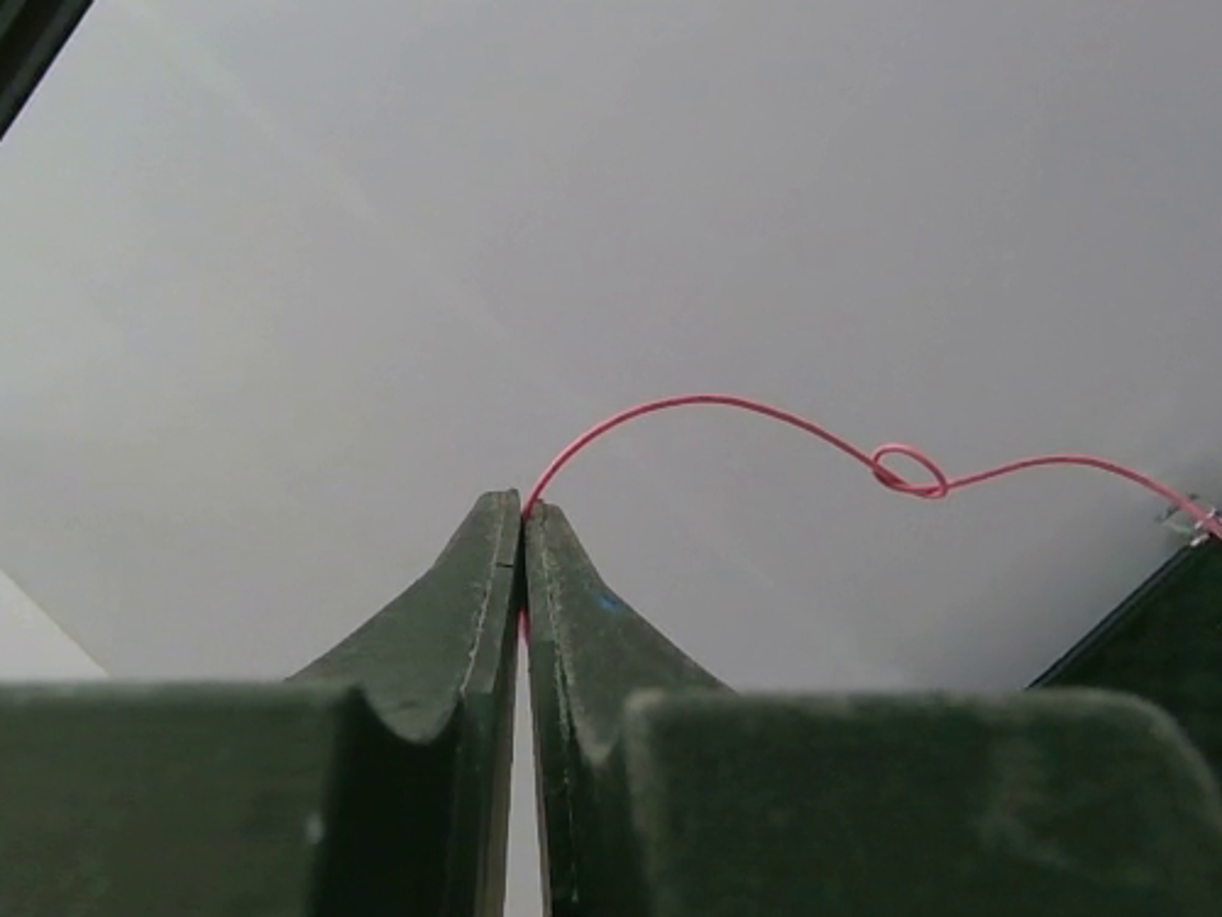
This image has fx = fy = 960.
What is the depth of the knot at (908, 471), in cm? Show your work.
Actual size ≈ 4.8 cm
Opposite edges: (873, 454), (947, 491)
Size in pixels = sqrt((947 - 873)^2 + (491 - 454)^2) = 83 px
Distance from the camera = focal length * actual size / size in pixels = 960 * 4.8 / 83 = 55.5 cm
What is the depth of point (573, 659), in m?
0.083
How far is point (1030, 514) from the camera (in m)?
0.573
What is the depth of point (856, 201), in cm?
56.9
